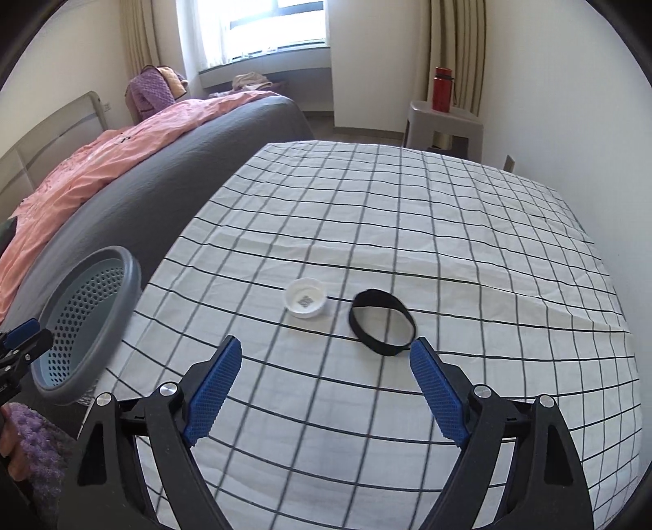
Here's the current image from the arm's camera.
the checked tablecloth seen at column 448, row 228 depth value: 0.292 m
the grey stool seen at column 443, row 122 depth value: 0.686 m
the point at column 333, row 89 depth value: 1.512 m
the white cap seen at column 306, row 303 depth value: 0.231 m
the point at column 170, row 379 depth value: 0.180 m
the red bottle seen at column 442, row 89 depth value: 0.659 m
